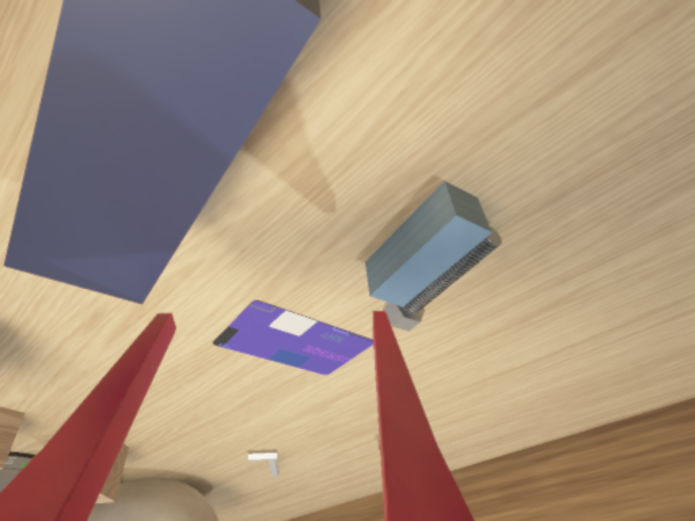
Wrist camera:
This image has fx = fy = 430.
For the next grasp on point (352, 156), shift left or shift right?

Right, judging by the image.

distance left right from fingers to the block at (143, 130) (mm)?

From here, 20 mm left.

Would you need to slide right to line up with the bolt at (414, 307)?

yes

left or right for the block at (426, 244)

Right, I think.

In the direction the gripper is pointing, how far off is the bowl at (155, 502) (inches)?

Around 3.8 in forward.

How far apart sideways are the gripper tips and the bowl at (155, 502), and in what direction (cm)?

15.7 cm left or so.

